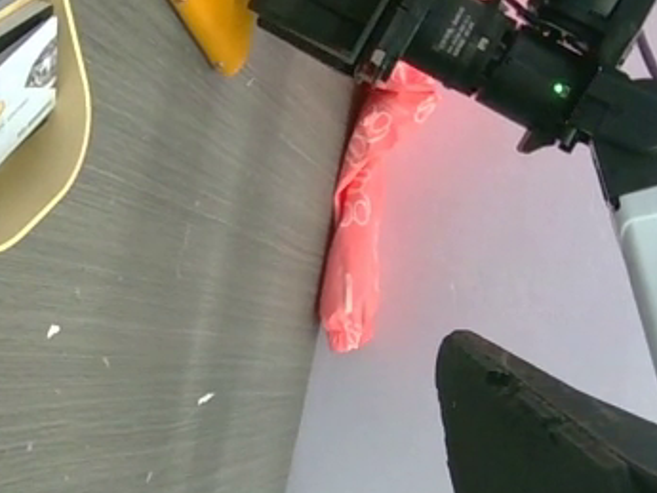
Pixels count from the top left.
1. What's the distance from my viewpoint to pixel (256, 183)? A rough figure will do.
~66 cm
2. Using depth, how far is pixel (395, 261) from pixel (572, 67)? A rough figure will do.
~44 cm
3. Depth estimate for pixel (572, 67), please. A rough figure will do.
~52 cm
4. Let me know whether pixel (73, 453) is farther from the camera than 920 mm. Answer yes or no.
no
